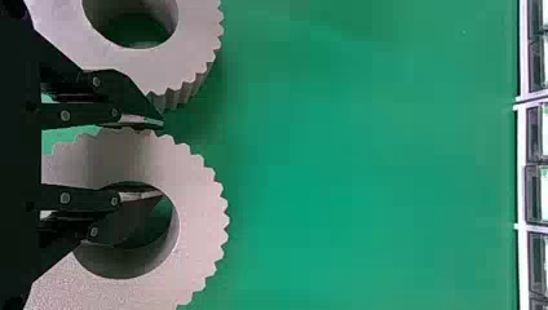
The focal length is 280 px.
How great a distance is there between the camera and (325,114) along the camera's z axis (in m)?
0.265

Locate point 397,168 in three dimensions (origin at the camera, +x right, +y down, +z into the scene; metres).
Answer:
(0.129, 0.012, 0.294)

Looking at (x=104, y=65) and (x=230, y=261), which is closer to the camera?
(x=104, y=65)

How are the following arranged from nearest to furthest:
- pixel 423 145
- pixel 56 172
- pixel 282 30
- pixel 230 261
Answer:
pixel 56 172 < pixel 230 261 < pixel 282 30 < pixel 423 145

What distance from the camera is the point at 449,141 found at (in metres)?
0.329

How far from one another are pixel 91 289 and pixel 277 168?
0.151 meters

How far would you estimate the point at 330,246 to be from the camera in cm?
25.4

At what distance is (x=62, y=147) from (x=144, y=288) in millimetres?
77

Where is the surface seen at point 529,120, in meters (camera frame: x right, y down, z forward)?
(0.334, -0.048, 0.363)

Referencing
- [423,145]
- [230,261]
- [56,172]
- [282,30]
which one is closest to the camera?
[56,172]

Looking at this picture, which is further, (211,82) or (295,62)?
(295,62)

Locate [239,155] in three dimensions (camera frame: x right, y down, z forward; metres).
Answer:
(-0.029, -0.002, 0.228)

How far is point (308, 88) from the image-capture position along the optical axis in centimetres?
26.0

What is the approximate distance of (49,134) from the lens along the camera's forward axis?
0.180 metres

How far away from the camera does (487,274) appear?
33.5cm

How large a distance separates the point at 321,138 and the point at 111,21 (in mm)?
189

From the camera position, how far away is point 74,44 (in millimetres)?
137

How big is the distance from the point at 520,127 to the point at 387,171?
0.779ft

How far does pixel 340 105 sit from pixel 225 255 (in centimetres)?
17.2

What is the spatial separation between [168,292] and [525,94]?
19.12 inches

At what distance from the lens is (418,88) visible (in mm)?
316

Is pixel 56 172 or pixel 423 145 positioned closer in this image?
pixel 56 172

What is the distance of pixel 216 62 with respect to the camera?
0.228 meters
